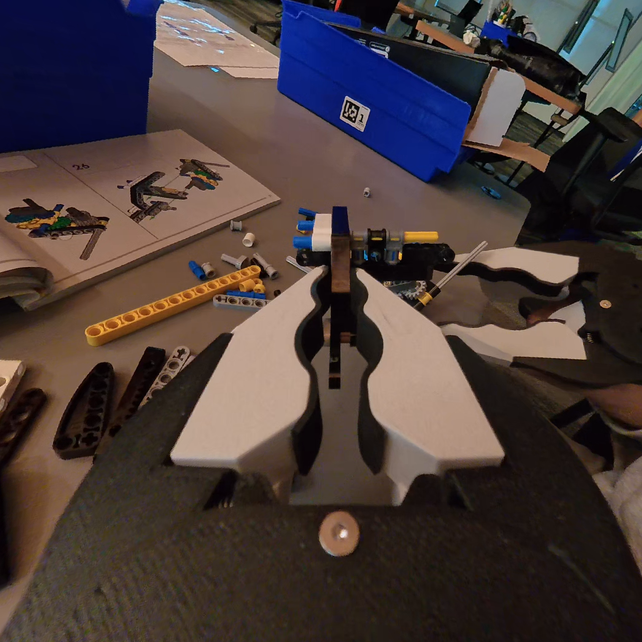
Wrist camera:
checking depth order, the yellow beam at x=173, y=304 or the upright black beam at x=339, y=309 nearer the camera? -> The upright black beam, it seems.
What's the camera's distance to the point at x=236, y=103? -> Roughly 16.3 inches.
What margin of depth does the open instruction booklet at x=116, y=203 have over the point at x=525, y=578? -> About 7.5 inches further away.
